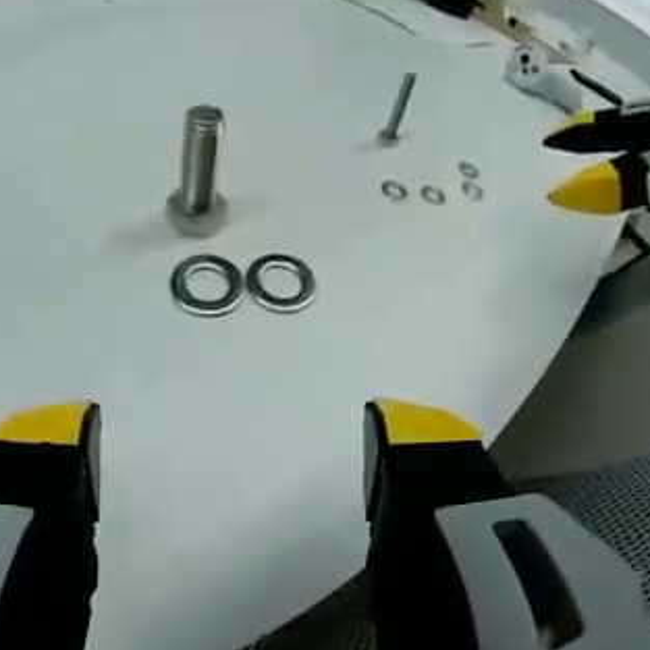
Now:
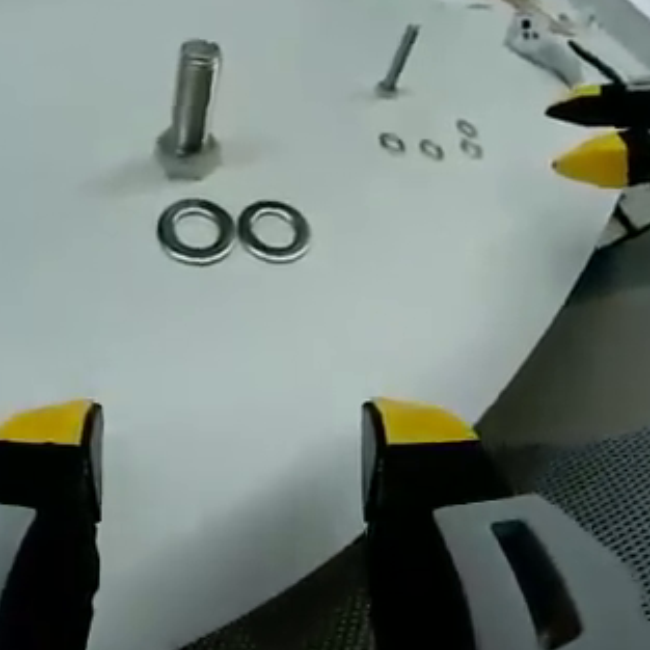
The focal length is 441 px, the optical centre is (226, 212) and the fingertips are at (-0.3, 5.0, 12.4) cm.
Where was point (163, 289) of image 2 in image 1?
[173, 341]
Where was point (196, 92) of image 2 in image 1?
[202, 156]
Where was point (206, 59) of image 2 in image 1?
[210, 124]
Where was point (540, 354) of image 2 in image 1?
[545, 387]
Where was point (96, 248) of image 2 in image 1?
[111, 303]
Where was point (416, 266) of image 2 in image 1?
[418, 310]
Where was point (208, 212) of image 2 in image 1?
[217, 267]
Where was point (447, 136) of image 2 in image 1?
[448, 179]
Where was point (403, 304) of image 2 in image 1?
[407, 346]
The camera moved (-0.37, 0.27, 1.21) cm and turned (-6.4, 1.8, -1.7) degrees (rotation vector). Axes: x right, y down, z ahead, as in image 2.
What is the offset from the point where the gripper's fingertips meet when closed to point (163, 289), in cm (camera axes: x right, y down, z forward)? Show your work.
In image 1: (173, 341)
Lens distortion: small
Without the rotation = (173, 341) rotated by (6.4, -1.8, 1.7) degrees = (157, 288)
Disparity in x = 157 - 163 = -6 px, too small to triangulate
Estimated depth: about 18.3 cm
Right of the camera = (x - centre x) * depth / focal length = (163 - 226) * 18.3 / 441 = -2.6 cm
Down from the camera = (y - centre y) * depth / focal length = (289 - 212) * 18.3 / 441 = 3.2 cm
From the fingertips = (right, down, depth) - fingertips = (-2.6, 3.2, 18.3) - (-0.3, 5.0, 12.4) = (-2.3, -1.8, 5.9) cm
Would the fingertips close on that exact spot? no
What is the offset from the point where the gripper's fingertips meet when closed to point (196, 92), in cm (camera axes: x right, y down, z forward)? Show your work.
In image 1: (202, 156)
Lens distortion: too large to triangulate
Estimated depth: about 19.3 cm
Right of the camera = (x - centre x) * depth / focal length = (196 - 226) * 19.3 / 441 = -1.3 cm
Down from the camera = (y - centre y) * depth / focal length = (92 - 212) * 19.3 / 441 = -5.3 cm
From the fingertips = (right, down, depth) - fingertips = (-1.3, -5.3, 19.3) - (-0.3, 5.0, 12.4) = (-1.0, -10.3, 6.9) cm
Would the fingertips close on that exact spot? no
